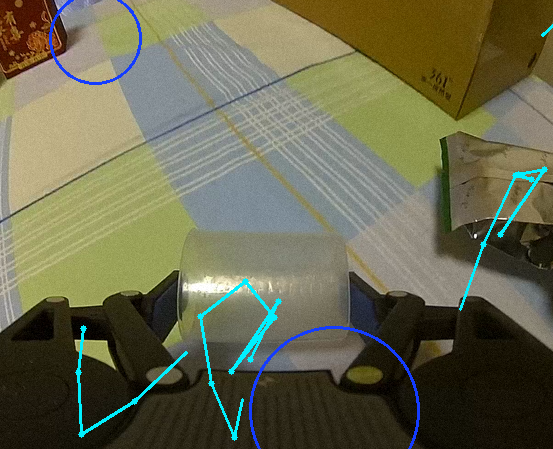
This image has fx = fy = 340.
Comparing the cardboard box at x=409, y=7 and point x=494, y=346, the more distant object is the cardboard box at x=409, y=7.
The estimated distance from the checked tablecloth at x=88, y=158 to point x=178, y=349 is 0.19 meters.
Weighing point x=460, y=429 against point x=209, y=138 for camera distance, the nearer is point x=460, y=429.
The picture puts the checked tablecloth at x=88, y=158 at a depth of 0.27 meters.
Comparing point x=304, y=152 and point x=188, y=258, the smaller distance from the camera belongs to point x=188, y=258.
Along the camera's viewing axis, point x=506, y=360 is 0.06 meters out.
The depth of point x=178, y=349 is 0.18 meters.
